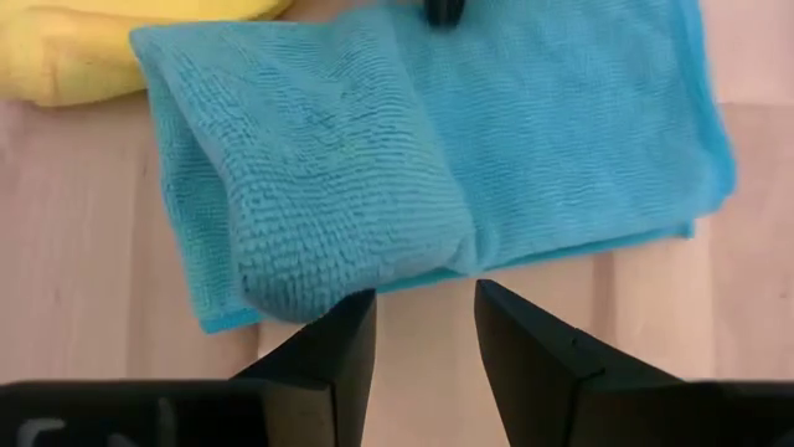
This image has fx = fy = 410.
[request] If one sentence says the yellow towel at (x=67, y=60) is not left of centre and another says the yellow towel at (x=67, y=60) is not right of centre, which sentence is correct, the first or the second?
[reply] The second
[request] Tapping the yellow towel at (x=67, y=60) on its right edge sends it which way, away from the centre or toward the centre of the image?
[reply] Away from the centre
